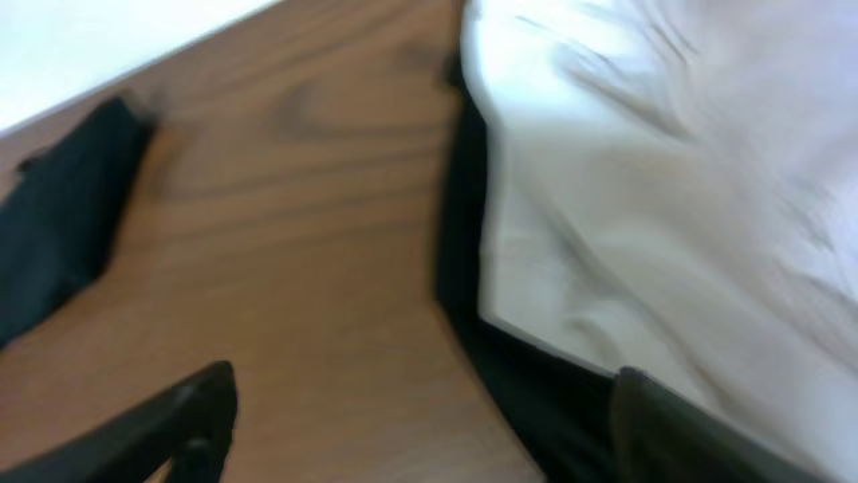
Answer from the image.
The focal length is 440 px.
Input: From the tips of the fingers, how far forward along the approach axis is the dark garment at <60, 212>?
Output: about 17.4 cm
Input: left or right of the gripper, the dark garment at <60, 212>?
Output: left
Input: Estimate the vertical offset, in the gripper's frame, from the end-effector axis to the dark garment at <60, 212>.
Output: 2.4 cm down
